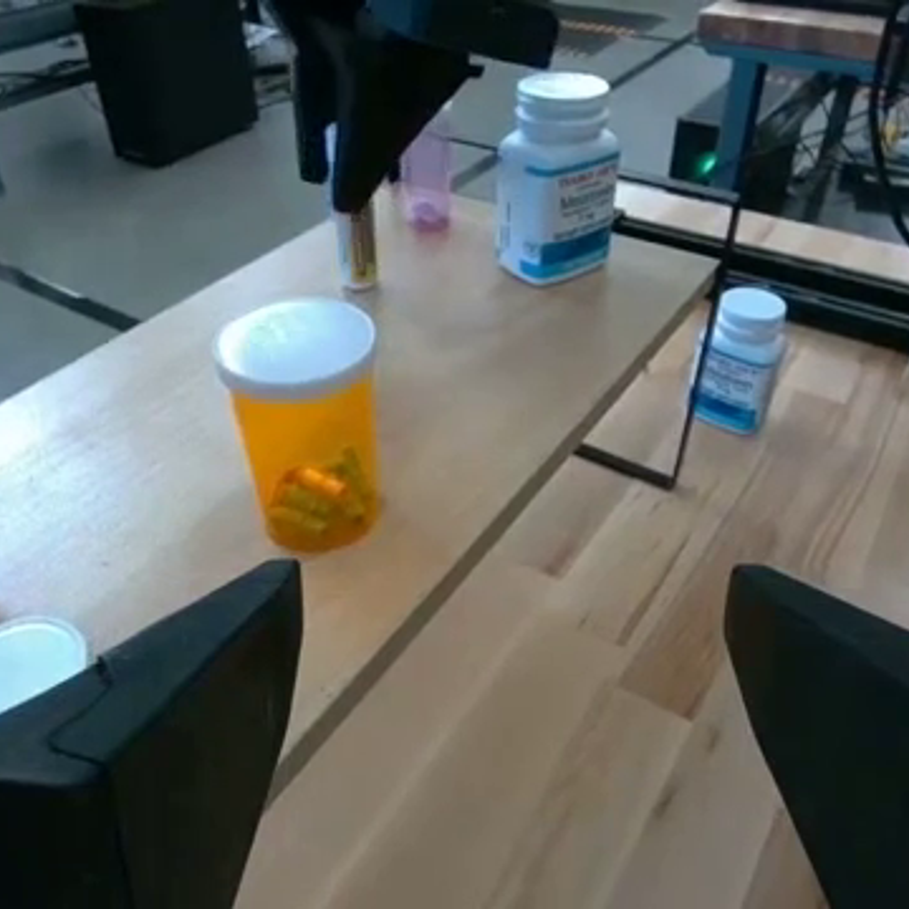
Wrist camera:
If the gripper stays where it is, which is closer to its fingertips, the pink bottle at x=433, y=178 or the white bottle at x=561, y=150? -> white bottle
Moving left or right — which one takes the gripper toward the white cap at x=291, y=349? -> left
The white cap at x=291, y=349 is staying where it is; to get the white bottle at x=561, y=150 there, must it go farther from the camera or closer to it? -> closer
